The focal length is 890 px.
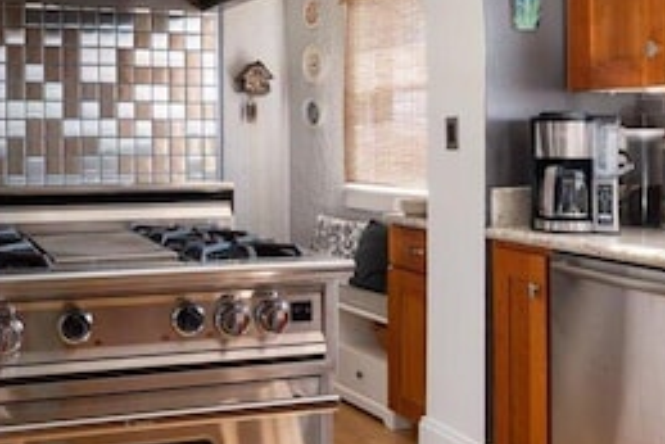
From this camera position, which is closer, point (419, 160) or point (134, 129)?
point (134, 129)

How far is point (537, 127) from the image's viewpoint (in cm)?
311

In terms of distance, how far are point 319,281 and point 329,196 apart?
3071 mm

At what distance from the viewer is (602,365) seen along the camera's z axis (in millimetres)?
2783

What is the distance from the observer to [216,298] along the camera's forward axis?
1.96 meters

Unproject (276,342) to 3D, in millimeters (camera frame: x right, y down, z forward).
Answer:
(-134, 266, 2054)

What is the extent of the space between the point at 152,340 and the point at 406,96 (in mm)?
2993

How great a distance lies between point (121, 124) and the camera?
2.56m

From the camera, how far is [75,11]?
8.07ft

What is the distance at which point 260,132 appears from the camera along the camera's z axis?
502 centimetres

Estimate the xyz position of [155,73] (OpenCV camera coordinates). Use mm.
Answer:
(-525, -442, 2587)

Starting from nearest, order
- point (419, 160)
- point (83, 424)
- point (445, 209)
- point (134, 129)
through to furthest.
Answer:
point (83, 424)
point (134, 129)
point (445, 209)
point (419, 160)

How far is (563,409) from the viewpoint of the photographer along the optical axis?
9.61ft

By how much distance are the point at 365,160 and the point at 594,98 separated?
5.87ft

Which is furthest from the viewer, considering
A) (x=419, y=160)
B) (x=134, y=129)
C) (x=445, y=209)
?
(x=419, y=160)

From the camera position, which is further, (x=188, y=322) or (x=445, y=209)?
(x=445, y=209)

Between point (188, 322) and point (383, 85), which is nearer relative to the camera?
point (188, 322)

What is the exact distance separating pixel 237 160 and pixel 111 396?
289cm

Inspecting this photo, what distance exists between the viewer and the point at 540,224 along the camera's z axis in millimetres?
3127

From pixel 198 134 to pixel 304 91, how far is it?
8.56ft

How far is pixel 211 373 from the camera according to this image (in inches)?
77.9

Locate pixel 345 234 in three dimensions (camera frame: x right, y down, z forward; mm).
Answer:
(48, 56, 4657)

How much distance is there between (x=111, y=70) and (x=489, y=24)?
1.32 m
